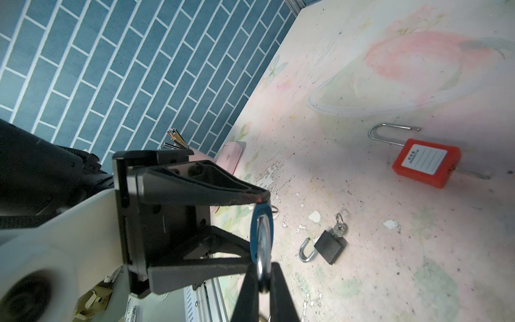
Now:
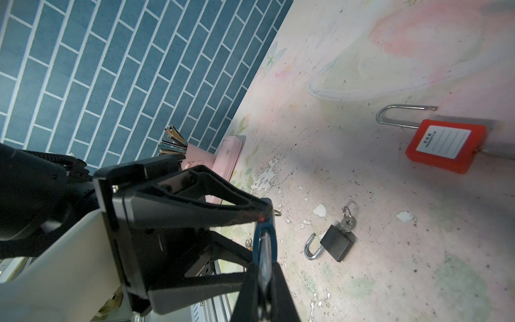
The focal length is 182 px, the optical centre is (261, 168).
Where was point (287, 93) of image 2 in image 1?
[287, 105]
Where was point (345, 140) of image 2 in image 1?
[340, 152]
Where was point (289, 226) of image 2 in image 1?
[285, 230]
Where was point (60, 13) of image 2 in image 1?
[74, 17]
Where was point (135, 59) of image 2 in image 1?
[142, 64]
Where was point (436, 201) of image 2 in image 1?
[417, 211]
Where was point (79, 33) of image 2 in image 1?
[91, 36]
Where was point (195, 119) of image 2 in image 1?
[196, 123]
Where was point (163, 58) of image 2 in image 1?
[169, 64]
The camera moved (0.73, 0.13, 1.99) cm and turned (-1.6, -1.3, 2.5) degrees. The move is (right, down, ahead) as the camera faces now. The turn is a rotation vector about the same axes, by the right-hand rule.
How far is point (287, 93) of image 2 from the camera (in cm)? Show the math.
Match in image 1: (287, 105)
Lens distortion: small
Without the rotation = (287, 105) rotated by (1.6, 1.3, -2.5) degrees = (289, 98)
Shift in y = 98 - 93 = 5 px, too small to triangulate
Depth by eye ≈ 43.4 cm
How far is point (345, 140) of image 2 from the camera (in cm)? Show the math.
Match in image 1: (340, 152)
Lens distortion: small
Without the rotation = (340, 152) rotated by (1.6, 1.3, -2.5) degrees = (344, 143)
Shift in y = 143 - 140 = 3 px, too small to triangulate
Depth by eye ≈ 27.5 cm
